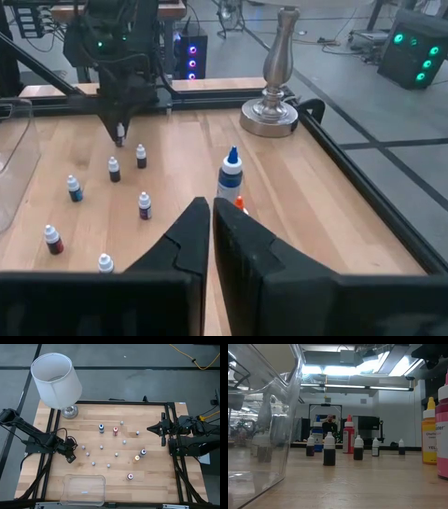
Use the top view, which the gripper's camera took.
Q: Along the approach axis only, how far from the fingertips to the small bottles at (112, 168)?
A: 0.400 m
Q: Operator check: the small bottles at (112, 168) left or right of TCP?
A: left
